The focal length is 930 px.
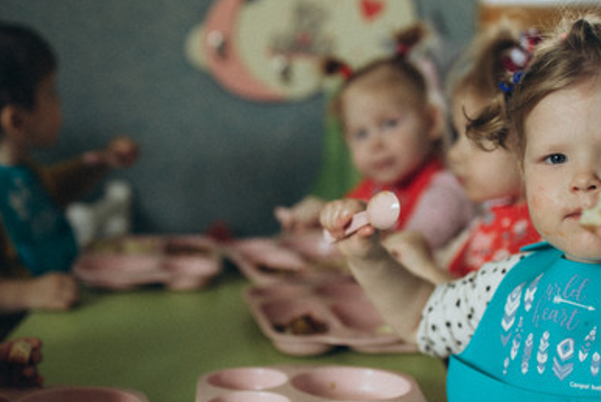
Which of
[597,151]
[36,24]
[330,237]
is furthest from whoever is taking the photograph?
[36,24]

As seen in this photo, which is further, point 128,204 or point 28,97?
point 128,204

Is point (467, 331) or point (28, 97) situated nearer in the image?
point (467, 331)

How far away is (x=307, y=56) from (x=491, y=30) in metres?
0.92

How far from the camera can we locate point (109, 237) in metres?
2.25

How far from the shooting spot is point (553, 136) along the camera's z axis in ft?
3.02

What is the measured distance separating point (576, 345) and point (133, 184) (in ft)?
5.65

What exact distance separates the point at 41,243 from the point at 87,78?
81 centimetres

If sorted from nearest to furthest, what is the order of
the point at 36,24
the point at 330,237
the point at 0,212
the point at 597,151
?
the point at 597,151, the point at 330,237, the point at 0,212, the point at 36,24

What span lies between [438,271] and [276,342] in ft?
0.80

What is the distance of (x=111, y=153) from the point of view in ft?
6.83

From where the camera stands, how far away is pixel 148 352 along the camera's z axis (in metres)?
1.27

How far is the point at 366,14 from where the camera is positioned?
7.84 ft

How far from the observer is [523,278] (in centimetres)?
101

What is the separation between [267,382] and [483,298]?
0.89 ft

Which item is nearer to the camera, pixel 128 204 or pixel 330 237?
pixel 330 237

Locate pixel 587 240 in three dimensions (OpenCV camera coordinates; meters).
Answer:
(0.28, 0.04, 0.91)

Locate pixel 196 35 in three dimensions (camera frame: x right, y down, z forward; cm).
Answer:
(-27, -43, 240)

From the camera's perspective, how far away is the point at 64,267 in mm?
1751

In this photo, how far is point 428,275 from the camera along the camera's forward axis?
50.5 inches

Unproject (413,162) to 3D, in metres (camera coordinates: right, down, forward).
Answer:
(0.23, -0.08, 1.87)

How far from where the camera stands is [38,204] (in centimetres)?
173

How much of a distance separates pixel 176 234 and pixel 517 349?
1.65m
